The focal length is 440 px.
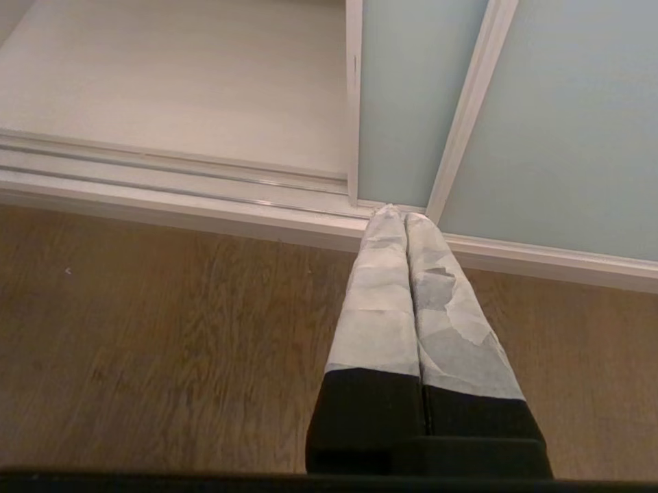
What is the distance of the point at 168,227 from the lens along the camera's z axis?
31.01 inches

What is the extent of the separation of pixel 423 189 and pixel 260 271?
11.88 inches

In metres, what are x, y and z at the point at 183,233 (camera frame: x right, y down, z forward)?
(-0.250, -0.022, 0.782)

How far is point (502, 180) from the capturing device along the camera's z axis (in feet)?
1.755

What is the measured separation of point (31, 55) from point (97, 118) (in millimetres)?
216

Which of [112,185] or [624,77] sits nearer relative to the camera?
[624,77]

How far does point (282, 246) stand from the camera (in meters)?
0.766

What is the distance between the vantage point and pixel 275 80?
826 mm

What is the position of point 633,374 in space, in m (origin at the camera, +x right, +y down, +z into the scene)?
(0.481, 0.203, 0.658)

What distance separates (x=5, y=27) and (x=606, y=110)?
40.77 inches

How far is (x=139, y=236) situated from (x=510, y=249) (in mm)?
619

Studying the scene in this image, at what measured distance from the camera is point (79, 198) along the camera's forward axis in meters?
0.765

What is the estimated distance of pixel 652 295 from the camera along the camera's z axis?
71.1cm

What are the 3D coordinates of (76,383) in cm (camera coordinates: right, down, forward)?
(-37.4, 20.3, 67.8)

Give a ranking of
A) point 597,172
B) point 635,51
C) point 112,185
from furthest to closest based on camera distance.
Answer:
point 112,185
point 597,172
point 635,51

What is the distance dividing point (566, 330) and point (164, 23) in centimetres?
94.0

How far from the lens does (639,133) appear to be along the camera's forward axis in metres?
0.435

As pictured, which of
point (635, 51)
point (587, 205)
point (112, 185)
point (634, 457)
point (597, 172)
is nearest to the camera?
point (635, 51)

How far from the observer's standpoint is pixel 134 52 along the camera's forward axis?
86.3cm

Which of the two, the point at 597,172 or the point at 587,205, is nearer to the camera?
the point at 597,172

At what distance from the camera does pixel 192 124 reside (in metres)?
0.786

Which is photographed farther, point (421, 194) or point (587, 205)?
point (421, 194)

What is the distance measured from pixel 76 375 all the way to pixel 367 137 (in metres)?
0.554
